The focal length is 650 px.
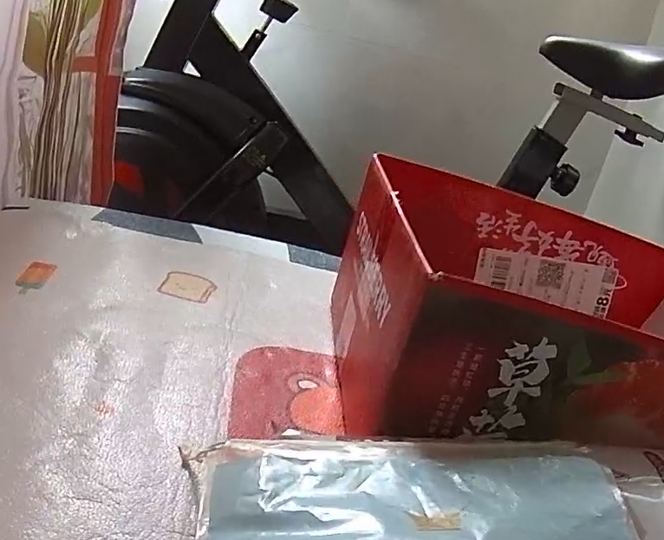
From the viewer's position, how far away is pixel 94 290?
0.447 m

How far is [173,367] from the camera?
1.272 feet

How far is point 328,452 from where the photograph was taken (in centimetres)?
25.9

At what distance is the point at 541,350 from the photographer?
0.294 m

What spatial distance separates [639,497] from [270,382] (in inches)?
9.07

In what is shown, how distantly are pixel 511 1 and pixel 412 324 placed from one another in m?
1.087

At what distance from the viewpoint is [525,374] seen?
0.982 ft

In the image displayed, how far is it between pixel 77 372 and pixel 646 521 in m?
0.313

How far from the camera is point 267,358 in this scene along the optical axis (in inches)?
16.78

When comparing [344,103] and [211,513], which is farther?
[344,103]

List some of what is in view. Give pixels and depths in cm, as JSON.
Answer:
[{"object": "open red strawberry box", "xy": [542, 335], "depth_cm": 29.2}, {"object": "exercise bike", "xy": [238, 101], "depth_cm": 95.8}]

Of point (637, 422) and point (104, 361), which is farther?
point (104, 361)

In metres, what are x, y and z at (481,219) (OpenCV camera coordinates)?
(0.117, -0.042, 0.502)

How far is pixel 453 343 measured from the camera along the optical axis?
11.48 inches

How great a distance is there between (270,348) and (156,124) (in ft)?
2.060

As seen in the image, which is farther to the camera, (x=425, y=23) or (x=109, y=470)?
(x=425, y=23)

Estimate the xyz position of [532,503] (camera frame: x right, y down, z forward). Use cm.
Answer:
(7.9, 8.8, 23.2)

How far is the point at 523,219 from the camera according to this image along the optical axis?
50.4 centimetres
